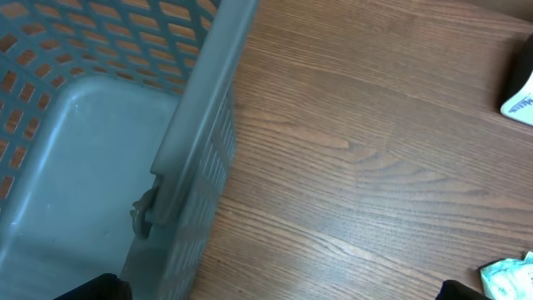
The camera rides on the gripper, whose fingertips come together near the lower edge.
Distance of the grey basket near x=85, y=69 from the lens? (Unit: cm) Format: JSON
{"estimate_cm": 38.7}

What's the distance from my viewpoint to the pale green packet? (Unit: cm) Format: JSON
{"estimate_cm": 36.4}

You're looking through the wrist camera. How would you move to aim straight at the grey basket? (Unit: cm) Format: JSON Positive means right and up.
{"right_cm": -23.5, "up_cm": 2.3}

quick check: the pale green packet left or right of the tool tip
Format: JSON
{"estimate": "right"}

